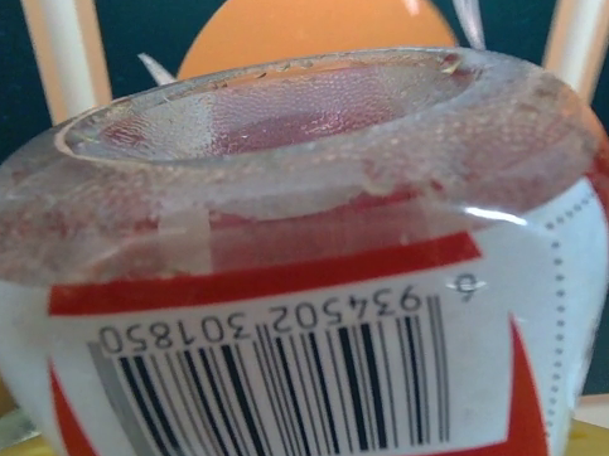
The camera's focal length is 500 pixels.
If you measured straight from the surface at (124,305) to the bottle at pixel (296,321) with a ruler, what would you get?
18mm

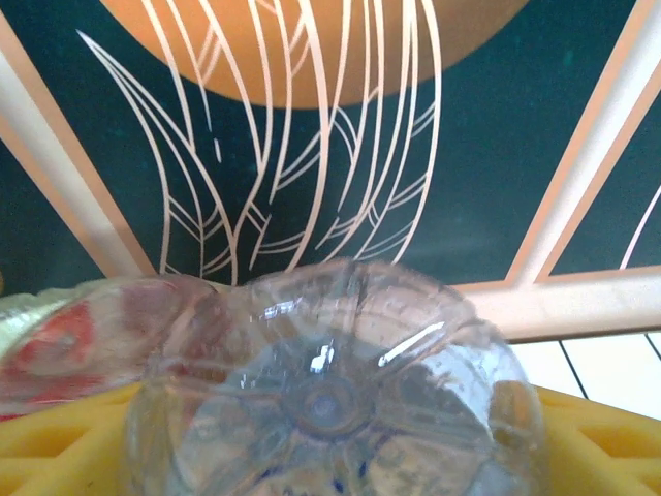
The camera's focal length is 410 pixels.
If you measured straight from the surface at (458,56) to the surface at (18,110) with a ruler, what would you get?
241mm

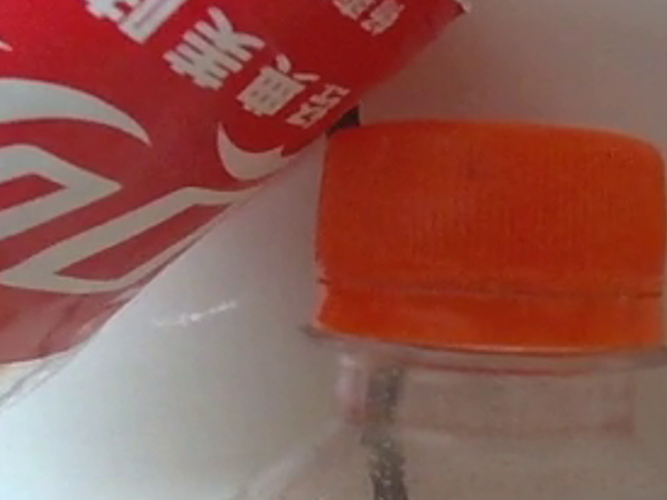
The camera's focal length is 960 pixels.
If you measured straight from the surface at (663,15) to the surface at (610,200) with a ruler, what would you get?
27mm

